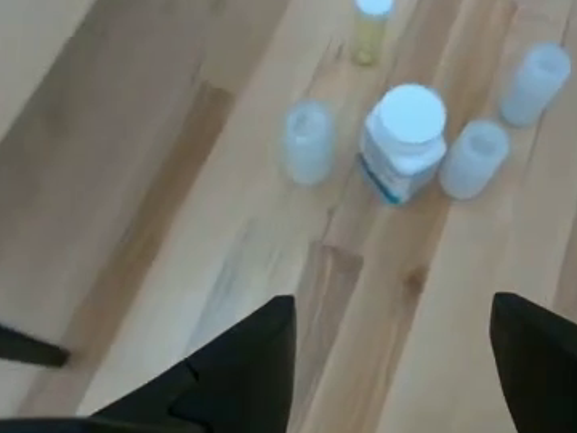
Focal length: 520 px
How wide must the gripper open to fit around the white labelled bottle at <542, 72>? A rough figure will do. Looks like 3 centimetres.
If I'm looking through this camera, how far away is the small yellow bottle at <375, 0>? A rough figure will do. 35 centimetres or so.
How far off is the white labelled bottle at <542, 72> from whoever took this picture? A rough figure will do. Its depth is about 35 centimetres.
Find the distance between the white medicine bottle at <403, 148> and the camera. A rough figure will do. That's 30 centimetres.
